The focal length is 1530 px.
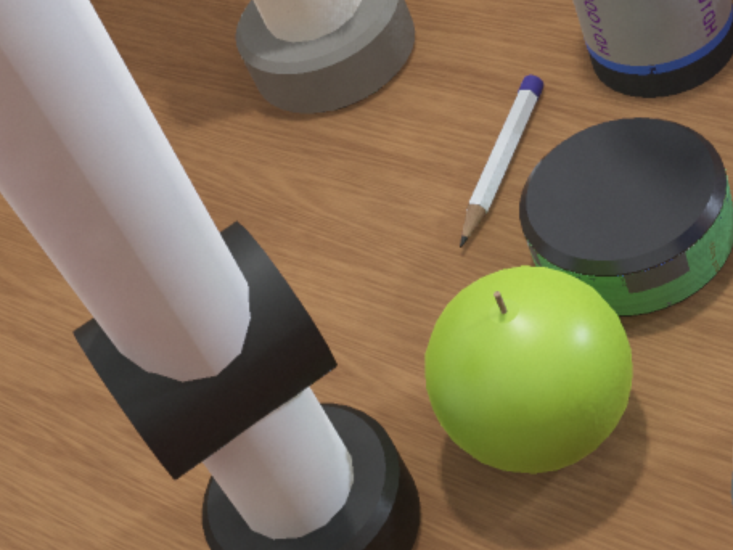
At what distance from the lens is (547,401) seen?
1.749 ft

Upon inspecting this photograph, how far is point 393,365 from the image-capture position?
0.639 metres

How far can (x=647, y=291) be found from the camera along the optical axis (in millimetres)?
598

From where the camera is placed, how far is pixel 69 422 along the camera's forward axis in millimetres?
678

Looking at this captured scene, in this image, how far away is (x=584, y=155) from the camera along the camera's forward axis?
0.631 metres

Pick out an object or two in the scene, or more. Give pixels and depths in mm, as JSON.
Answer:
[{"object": "pencil", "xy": [502, 155], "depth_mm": 684}, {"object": "can", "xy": [632, 213], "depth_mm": 603}]

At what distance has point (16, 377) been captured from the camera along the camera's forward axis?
707mm

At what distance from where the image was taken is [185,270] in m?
0.441

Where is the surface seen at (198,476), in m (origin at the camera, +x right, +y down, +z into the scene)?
(-0.069, 0.083, 0.635)

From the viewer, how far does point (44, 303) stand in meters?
0.733
